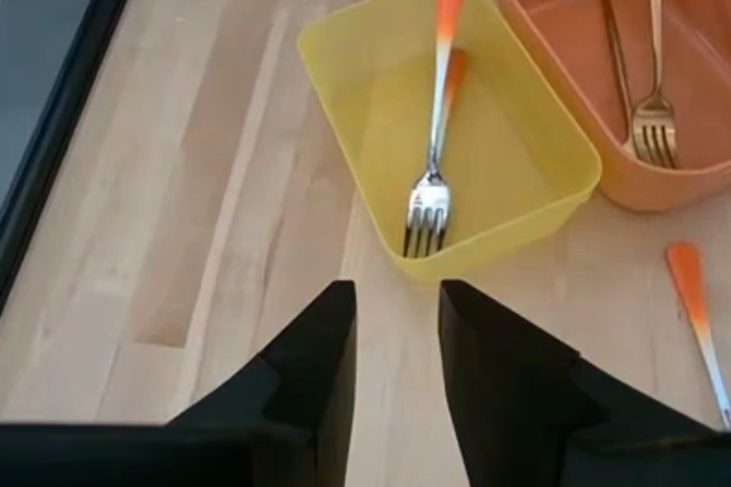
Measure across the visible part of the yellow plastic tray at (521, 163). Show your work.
Real size ≈ 14.0 cm
Edge pixels: (349, 167), (541, 77)
Size in the image = √((541 - 349)² + (167 - 77)²) = 212 px
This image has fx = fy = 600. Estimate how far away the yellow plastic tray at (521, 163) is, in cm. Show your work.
Depth = focal length × real size / size in the image = 600 × 14.0 / 212 = 39.6 cm
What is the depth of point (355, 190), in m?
0.416
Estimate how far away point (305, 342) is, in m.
0.078
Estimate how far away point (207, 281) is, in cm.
40.7
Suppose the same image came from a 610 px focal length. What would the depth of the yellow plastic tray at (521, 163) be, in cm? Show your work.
Depth = focal length × real size / size in the image = 610 × 14.0 / 212 = 40.3 cm
